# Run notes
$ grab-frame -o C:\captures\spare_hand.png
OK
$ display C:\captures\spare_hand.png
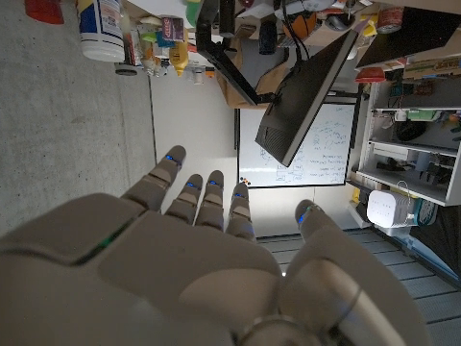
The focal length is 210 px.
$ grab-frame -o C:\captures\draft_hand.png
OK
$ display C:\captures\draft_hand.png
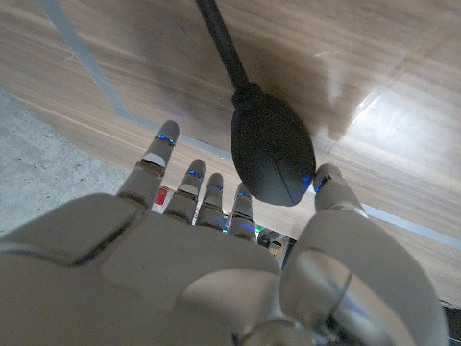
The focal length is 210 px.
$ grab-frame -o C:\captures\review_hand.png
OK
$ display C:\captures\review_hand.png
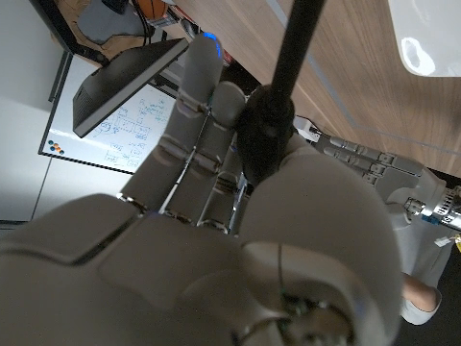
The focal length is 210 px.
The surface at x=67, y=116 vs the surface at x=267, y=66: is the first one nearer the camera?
No.

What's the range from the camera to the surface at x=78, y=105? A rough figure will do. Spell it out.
Sixty-five centimetres.

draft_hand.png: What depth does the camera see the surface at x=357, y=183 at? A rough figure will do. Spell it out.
Seventeen centimetres.

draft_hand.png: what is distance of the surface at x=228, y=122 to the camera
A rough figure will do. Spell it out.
Eighteen centimetres.

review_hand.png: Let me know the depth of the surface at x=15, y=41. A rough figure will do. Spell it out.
One hundred sixty-two centimetres.

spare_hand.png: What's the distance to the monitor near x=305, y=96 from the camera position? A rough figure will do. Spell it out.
Sixty-two centimetres.

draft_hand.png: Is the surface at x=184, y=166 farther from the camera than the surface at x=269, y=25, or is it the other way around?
The surface at x=184, y=166.

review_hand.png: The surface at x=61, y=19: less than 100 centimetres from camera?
Yes.

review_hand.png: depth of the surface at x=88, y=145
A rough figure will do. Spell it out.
One hundred seventy-nine centimetres.

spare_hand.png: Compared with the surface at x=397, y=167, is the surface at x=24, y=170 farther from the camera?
No.

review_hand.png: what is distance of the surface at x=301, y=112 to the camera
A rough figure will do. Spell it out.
Seventy-seven centimetres.

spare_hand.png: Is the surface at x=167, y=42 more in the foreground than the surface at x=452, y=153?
Yes.

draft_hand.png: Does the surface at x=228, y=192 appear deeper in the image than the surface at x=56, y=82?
Yes.

